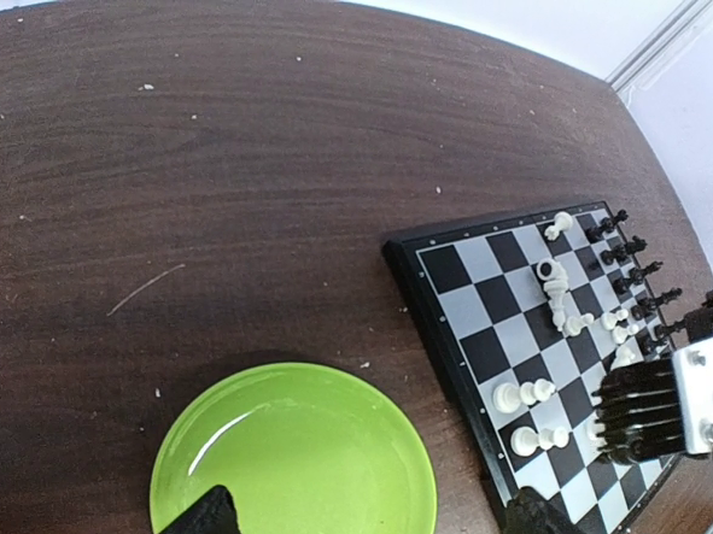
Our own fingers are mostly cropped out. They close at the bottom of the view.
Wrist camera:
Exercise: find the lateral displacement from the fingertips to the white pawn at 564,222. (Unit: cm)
Right: 16.4 centimeters.
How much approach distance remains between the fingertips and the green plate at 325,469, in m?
0.088 meters.
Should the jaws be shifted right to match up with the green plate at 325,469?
No.
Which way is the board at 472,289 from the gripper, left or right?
Right.
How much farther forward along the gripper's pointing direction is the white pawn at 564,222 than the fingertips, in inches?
10.1 inches.
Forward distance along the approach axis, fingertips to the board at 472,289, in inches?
7.4 inches.
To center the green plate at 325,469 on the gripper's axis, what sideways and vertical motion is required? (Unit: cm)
Left: 2.6 centimeters / down: 8.3 centimeters.
